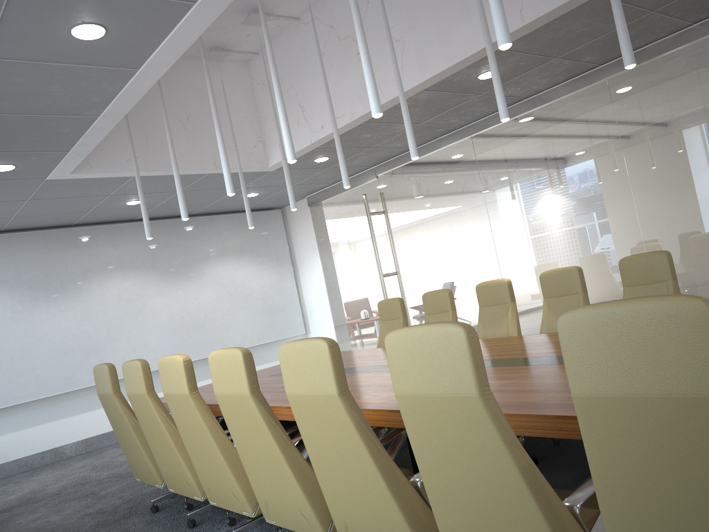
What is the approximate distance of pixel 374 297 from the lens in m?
10.4

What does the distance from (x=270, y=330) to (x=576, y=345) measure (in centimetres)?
1003

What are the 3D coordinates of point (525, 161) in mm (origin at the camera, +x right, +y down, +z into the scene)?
(2184, -1342, 7858)

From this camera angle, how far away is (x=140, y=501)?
19.5ft

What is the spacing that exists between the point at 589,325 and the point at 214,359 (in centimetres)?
240

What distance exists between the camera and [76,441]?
30.6ft

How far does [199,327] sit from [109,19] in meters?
7.47

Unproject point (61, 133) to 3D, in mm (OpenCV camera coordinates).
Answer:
(-2639, -1193, 5525)

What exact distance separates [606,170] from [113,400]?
5731 mm

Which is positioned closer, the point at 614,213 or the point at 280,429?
the point at 280,429

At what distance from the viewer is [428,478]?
2.47 m

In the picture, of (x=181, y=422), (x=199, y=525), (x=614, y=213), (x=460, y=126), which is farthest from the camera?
(x=460, y=126)

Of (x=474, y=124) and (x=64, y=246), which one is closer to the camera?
(x=474, y=124)

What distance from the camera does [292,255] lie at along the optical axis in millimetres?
12233

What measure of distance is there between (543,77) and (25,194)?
6.22 meters

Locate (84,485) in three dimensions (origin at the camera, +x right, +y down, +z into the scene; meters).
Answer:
(-3.15, 2.56, 7.17)

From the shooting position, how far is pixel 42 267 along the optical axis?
9.26 metres

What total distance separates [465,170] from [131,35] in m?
5.51

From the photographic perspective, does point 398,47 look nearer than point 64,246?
Yes

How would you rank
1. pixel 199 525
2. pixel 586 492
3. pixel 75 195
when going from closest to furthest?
1. pixel 586 492
2. pixel 199 525
3. pixel 75 195

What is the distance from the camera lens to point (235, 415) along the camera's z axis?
355 cm

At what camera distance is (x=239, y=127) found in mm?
8277

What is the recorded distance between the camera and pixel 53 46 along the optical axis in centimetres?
394
